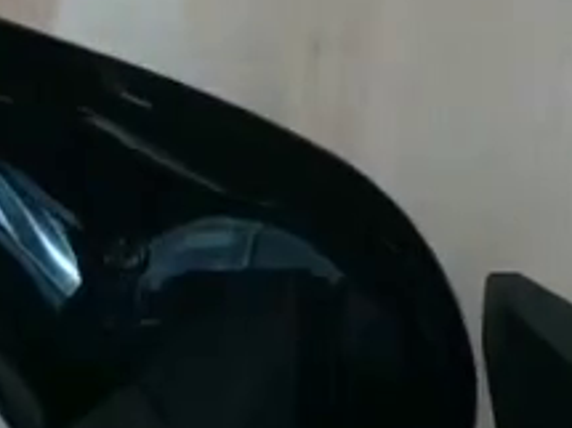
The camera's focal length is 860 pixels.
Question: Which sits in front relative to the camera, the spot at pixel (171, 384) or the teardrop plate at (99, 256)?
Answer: The closer one is the spot at pixel (171, 384).

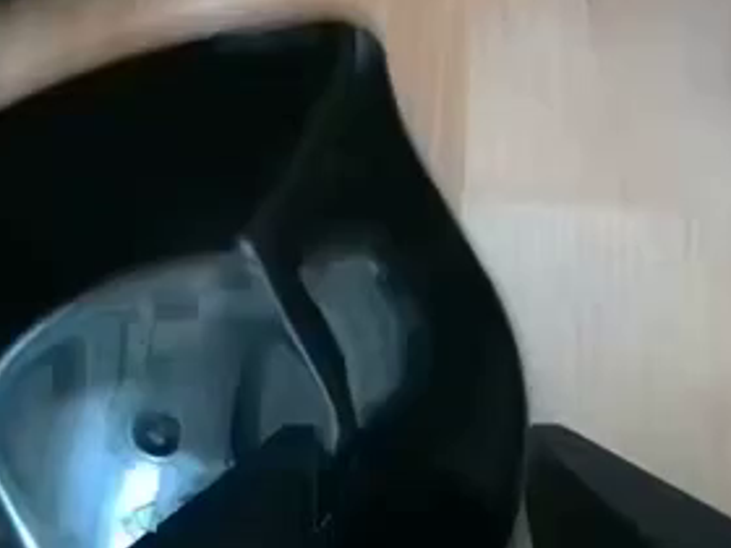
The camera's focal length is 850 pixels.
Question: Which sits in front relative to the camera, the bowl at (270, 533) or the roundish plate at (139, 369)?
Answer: The closer one is the bowl.

